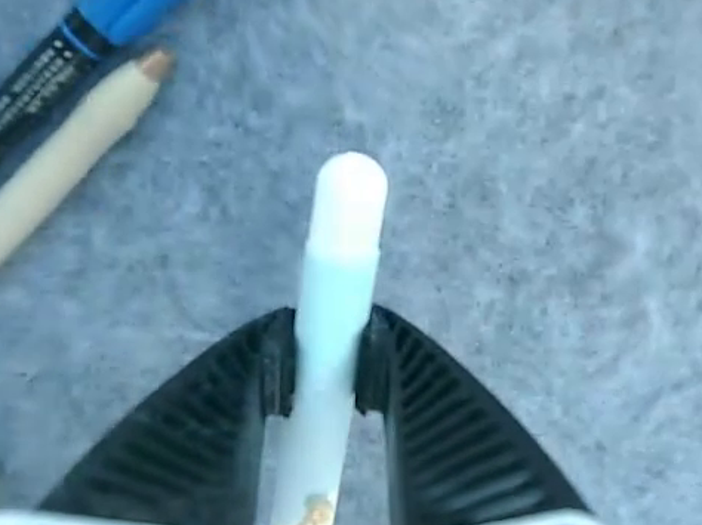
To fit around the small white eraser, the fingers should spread 0.5 in.
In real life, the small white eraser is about 0.7 in long.
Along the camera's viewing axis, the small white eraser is 4.4 in out.
